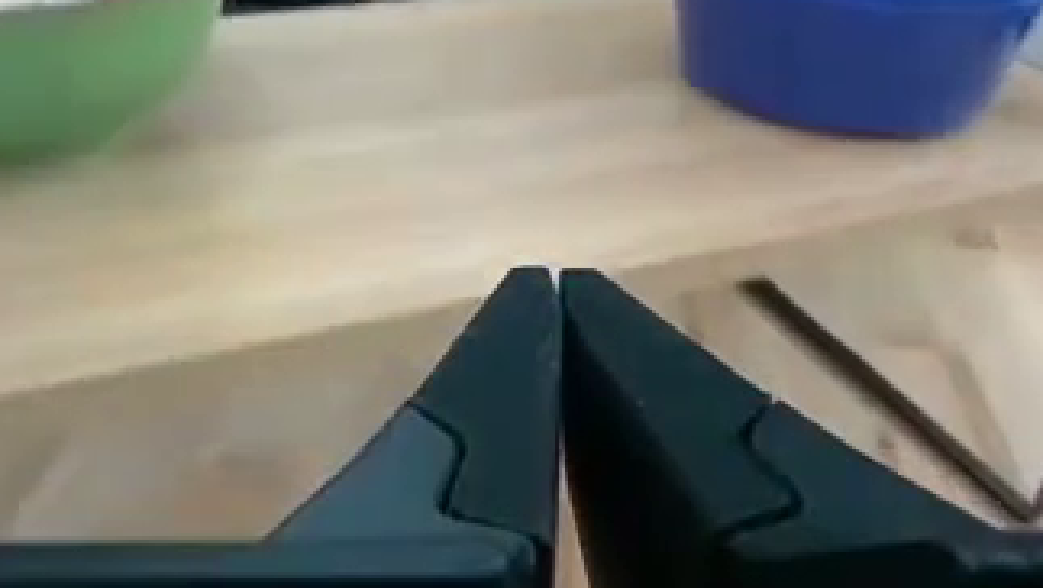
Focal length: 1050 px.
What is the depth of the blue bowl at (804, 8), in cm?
29.6
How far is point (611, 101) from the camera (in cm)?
32.7
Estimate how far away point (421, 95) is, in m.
0.326
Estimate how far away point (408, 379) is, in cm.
42.4
